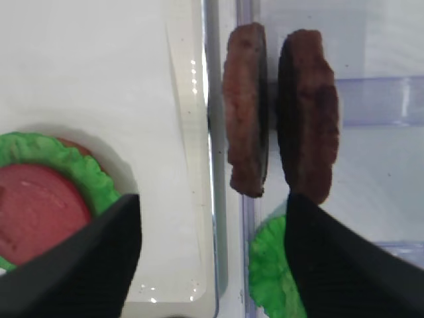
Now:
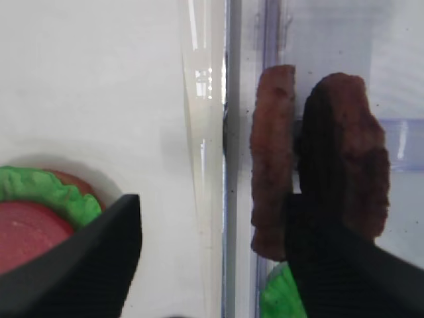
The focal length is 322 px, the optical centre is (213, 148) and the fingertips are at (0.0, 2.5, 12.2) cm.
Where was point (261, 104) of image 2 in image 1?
[230, 55]
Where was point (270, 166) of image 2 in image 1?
[238, 106]
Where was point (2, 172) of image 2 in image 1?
[10, 137]
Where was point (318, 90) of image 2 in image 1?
[285, 47]
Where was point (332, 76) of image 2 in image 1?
[295, 33]
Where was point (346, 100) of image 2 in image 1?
[303, 48]
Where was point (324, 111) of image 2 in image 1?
[288, 63]
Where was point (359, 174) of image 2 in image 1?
[312, 108]
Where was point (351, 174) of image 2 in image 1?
[306, 109]
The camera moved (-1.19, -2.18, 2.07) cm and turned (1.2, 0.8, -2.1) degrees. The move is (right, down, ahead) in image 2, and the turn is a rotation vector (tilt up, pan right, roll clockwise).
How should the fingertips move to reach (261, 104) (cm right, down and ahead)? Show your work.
In image 1: (230, 55)
Lens distortion: small
Without the rotation = (230, 55) rotated by (-1.2, -0.8, 2.1) degrees = (229, 63)
Shift in y = 63 - 104 = -41 px
Pixels from centre = 63 - 148 = -85 px
Depth = (focal length * move down - pixels from centre * move ahead) / shift = (322 * (-2.18) - (-85) * 2.07) / (-41) = (-701.96 - (-175.95)) / (-41) = -526.01 / (-41) = 12.8 cm
Right of the camera = (x - centre x) * depth / focal length = (261 - 213) * 12.8 / 322 = 1.9 cm
Down from the camera = (y - centre y) * depth / focal length = (104 - 148) * 12.8 / 322 = -1.7 cm
Offset = (right, down, depth) - fingertips = (1.9, -1.7, 12.8) - (0.0, 2.5, 12.2) = (1.9, -4.2, 0.6) cm
Between the fingers? no
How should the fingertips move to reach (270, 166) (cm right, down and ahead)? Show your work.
In image 1: (238, 106)
Lens distortion: small
Without the rotation = (238, 106) rotated by (-1.2, -0.8, 2.1) degrees = (235, 114)
Shift in y = 114 - 166 = -52 px
Pixels from centre = 114 - 148 = -34 px
Depth = (focal length * move down - pixels from centre * move ahead) / shift = (322 * (-2.18) - (-34) * 2.07) / (-52) = (-701.96 - (-70.38)) / (-52) = -631.58 / (-52) = 12.1 cm
Right of the camera = (x - centre x) * depth / focal length = (270 - 213) * 12.1 / 322 = 2.1 cm
Down from the camera = (y - centre y) * depth / focal length = (166 - 148) * 12.1 / 322 = 0.7 cm
Offset = (right, down, depth) - fingertips = (2.1, 0.7, 12.1) - (0.0, 2.5, 12.2) = (2.1, -1.8, -0.1) cm
Between the fingers? maybe
